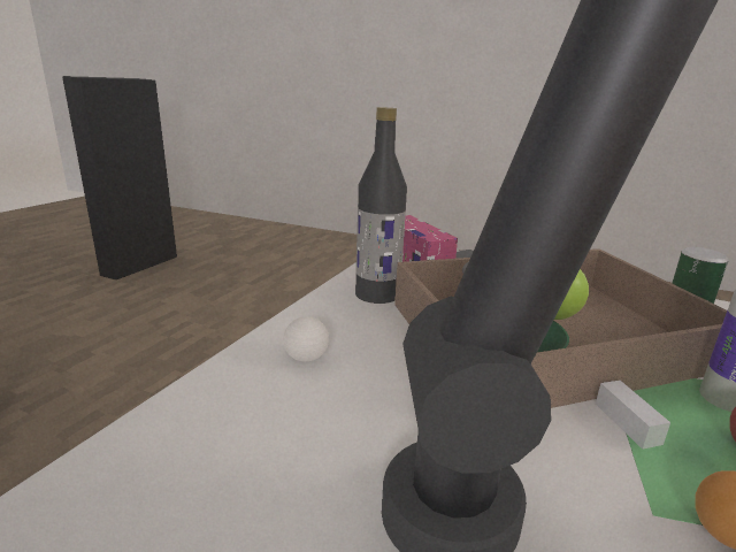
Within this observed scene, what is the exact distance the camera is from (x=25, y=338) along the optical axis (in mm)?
2387

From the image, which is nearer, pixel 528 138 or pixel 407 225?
pixel 528 138

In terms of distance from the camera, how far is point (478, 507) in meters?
0.36

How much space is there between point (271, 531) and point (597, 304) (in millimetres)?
648

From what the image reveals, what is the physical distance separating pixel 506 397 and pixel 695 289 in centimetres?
58.9

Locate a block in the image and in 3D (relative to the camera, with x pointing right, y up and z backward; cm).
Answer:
(633, 414), at (28.5, -14.9, -49.2)

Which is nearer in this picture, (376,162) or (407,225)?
(376,162)

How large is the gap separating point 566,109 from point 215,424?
44.2cm

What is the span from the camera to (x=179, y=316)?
2623 millimetres

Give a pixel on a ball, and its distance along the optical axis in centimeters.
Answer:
[306,338], 59.5 centimeters

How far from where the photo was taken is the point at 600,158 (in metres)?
0.26

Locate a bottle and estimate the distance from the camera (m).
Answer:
(381, 216), 0.733 m

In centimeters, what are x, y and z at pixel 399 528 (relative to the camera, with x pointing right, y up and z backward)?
(2.5, -19.2, -36.7)

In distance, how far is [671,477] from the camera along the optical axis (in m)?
0.45

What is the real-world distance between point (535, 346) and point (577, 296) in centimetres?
34.0

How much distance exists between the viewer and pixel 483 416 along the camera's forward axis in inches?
12.21

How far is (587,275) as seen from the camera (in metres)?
0.87

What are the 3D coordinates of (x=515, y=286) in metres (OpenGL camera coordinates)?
(0.093, -0.007, -0.293)

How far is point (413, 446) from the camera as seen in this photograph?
1.431ft
